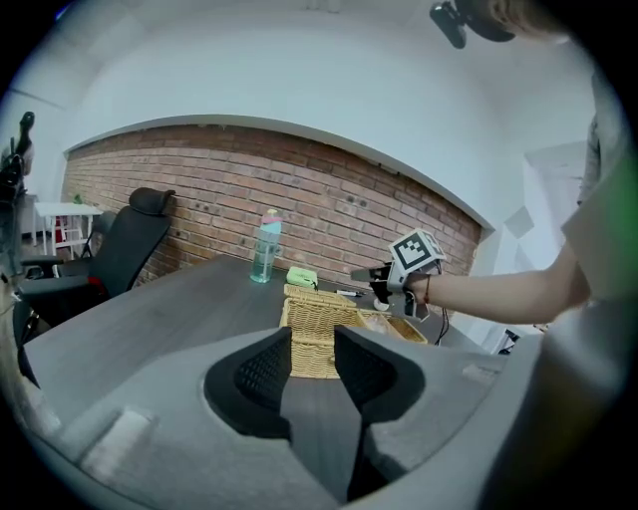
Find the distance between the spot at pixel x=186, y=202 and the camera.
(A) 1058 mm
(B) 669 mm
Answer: B
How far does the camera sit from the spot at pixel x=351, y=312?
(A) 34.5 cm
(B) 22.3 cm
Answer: A
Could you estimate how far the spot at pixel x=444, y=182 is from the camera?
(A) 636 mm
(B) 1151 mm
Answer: A
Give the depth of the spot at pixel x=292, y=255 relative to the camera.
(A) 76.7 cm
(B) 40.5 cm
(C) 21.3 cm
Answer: A
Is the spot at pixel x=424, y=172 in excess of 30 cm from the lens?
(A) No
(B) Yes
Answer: B
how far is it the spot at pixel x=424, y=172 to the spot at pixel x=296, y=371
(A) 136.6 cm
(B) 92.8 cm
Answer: B
